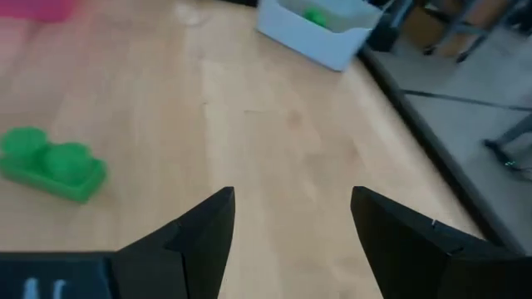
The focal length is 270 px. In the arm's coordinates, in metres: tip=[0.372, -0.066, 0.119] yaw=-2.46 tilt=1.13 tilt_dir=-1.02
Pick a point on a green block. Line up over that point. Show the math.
Green block: pixel (56, 167)
Where the gripper would land: (237, 287)
Gap right in the picture: about -0.141 m
Gap up in the picture: about 0.059 m
Picture right, in the arm's axes = (cos(yaw), sin(yaw)) = (cos(-2.46), sin(-2.46)) = (-0.777, -0.630)
Picture up, in the arm's axes = (-sin(yaw), cos(yaw)) = (0.630, -0.777)
Move = gap right * picture right + gap up * picture up = -0.141 * (-0.777, -0.630) + 0.059 * (0.630, -0.777) = (0.147, 0.043) m
New position = tip + move = (0.372, -0.066) + (0.147, 0.043) = (0.519, -0.023) m
Length of the move = sqrt(0.147^2 + 0.043^2) = 0.153 m
Already lined up (within 0.02 m)? 0.153 >= 0.02, so no
